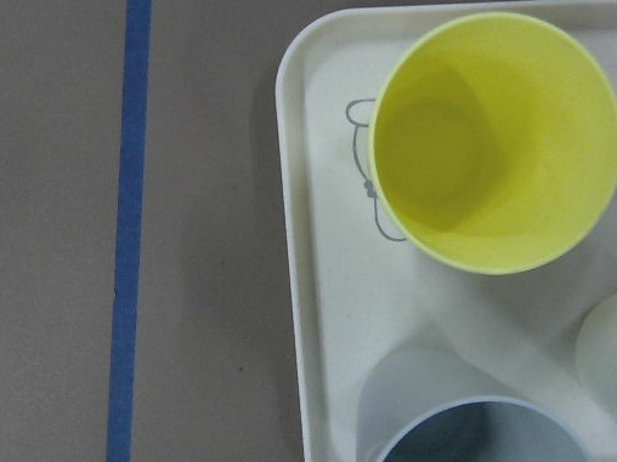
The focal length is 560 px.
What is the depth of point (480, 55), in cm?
19.2
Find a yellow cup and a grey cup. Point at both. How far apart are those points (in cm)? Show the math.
Yellow cup: at (494, 141), depth ≈ 23.7 cm
Grey cup: at (477, 448), depth ≈ 24.4 cm
Gap across the image ≈ 13.2 cm
Depth gap = 24.4 - 23.7 = 0.7 cm
Total distance = √(gap across the image² + depth gap²) = √(13.2² + 0.7²) = 13.2 cm
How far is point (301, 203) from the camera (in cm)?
24.2
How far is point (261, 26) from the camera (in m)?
0.239
